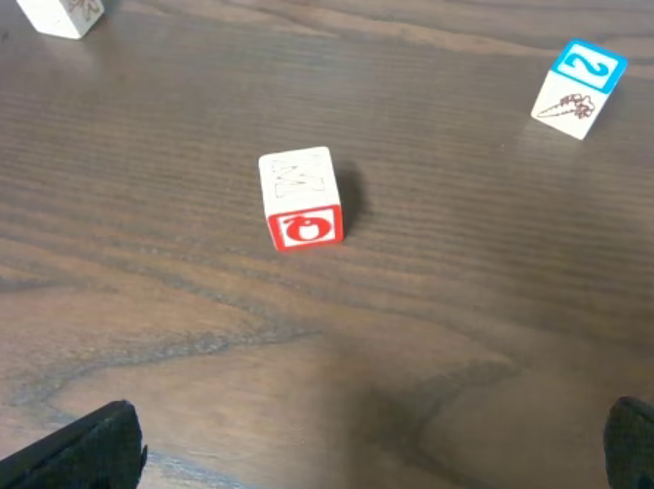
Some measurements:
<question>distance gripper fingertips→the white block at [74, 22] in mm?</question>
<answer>approximately 296 millimeters</answer>
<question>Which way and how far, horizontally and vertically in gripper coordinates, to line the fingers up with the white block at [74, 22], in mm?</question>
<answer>168 millimeters to the left and 84 millimeters up</answer>
